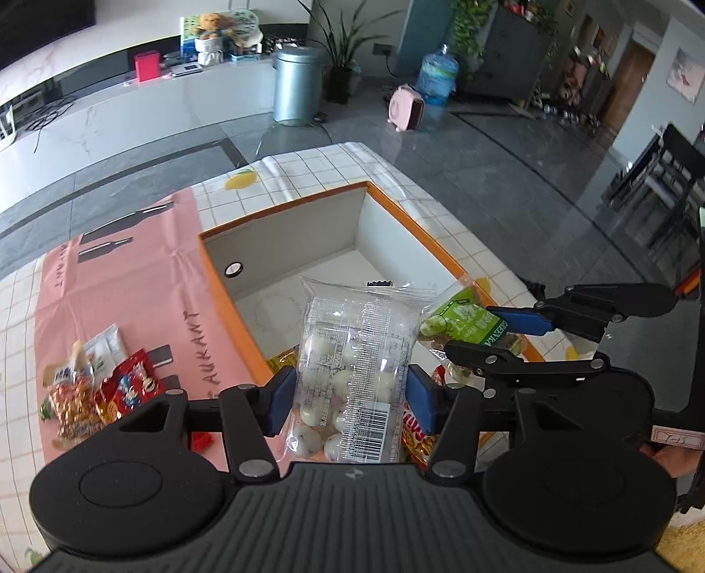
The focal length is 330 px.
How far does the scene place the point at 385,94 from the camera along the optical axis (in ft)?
6.44

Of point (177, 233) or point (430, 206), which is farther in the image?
point (430, 206)

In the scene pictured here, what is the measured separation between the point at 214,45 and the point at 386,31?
4.020 ft

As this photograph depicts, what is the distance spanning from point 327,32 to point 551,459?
7.011ft

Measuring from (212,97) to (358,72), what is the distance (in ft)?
3.11

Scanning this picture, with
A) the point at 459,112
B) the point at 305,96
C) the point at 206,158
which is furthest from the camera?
the point at 459,112

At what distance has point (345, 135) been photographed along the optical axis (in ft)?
5.00

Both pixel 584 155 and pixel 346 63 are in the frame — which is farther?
pixel 584 155

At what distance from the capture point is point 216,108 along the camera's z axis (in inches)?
53.77

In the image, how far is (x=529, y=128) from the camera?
7.777 ft

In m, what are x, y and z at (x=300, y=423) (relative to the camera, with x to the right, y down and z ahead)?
(-0.023, 0.057, 0.135)

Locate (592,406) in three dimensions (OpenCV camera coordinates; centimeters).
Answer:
(9.9, 4.7, 10.4)

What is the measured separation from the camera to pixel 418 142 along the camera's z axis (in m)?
1.62

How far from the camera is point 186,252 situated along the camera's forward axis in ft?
1.33

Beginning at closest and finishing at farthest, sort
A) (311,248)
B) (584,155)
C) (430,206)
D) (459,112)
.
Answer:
(311,248)
(430,206)
(459,112)
(584,155)

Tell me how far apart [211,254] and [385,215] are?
8.02 inches

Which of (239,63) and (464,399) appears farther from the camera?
(239,63)

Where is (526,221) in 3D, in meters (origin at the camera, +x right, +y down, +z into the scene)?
(0.807, -0.340, 1.359)

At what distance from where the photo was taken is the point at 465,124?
6.404 ft

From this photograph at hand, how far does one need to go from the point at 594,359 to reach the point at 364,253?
14.02 inches

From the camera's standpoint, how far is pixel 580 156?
2341 millimetres

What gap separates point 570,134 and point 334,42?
9.420ft

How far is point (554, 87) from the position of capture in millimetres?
3005
